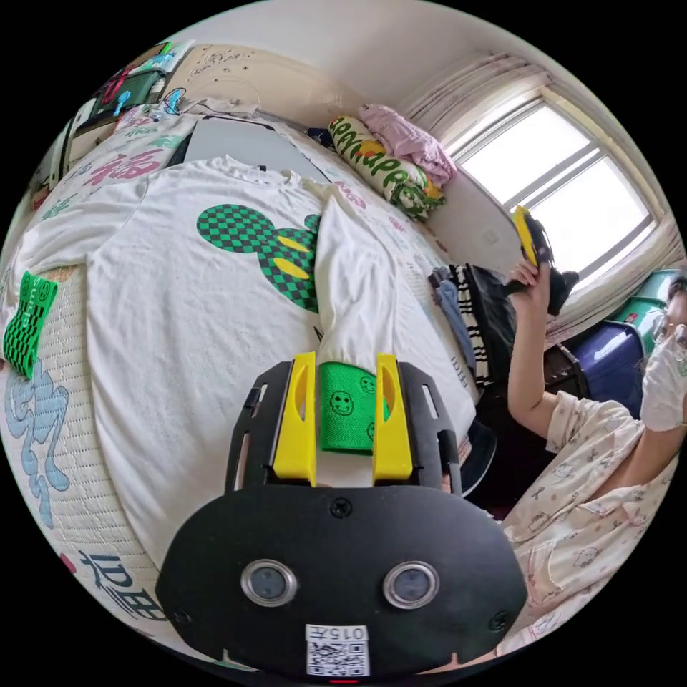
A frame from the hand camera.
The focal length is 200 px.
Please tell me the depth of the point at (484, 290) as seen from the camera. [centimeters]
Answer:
58.1 centimeters.
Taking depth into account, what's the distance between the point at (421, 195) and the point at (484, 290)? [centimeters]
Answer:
109.2 centimeters.
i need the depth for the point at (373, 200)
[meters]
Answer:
0.888 meters.
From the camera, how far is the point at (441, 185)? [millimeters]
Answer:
1183 millimeters.
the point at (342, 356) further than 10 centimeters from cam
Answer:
Yes.
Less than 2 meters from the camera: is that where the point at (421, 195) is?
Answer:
Yes.
